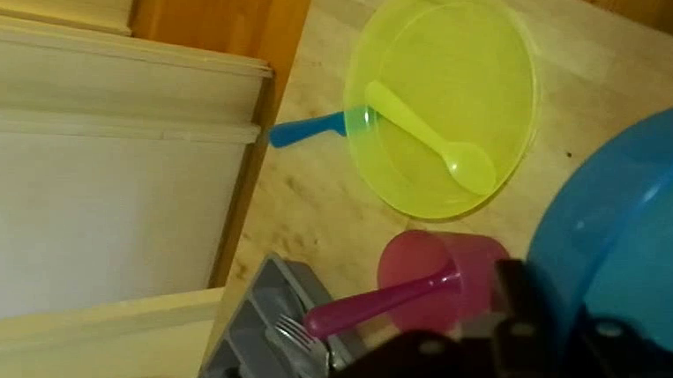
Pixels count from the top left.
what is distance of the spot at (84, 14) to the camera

~3.17m

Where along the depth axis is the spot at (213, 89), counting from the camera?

~2.36m

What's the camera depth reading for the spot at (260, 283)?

~0.66m

